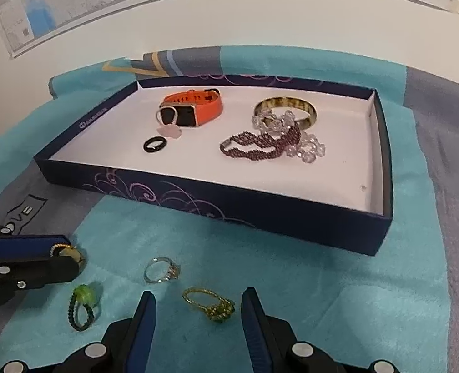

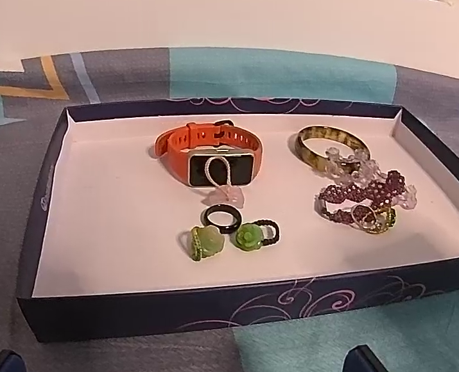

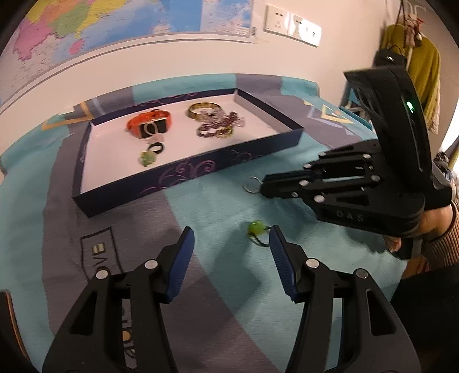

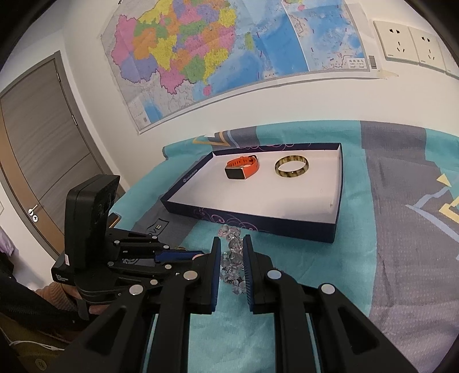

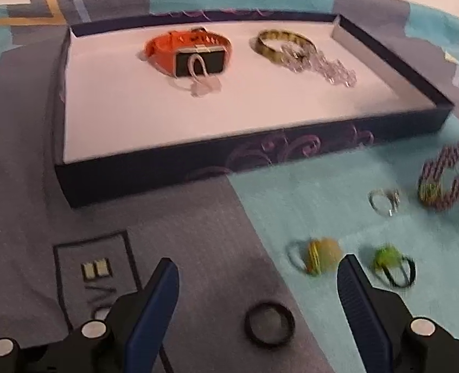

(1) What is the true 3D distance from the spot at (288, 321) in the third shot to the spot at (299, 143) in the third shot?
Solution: around 0.239 meters
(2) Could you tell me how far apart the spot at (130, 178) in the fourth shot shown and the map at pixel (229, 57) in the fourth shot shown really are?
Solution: around 1.223 meters
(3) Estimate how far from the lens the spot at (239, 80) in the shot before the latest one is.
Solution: around 0.361 meters
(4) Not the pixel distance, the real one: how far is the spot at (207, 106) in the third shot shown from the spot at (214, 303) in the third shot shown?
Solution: around 0.315 meters
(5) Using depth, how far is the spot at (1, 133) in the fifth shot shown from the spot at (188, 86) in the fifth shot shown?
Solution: around 0.146 meters
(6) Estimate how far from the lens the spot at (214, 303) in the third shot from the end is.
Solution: around 0.105 meters
